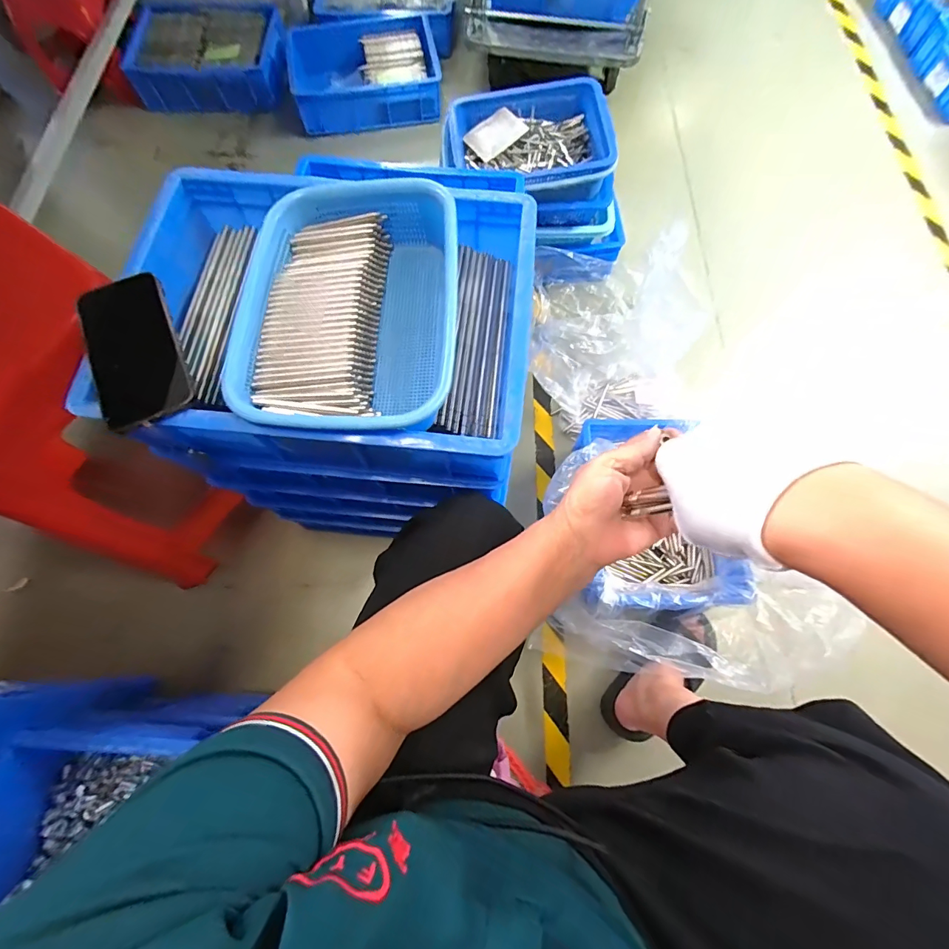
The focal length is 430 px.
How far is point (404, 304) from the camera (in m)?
0.407
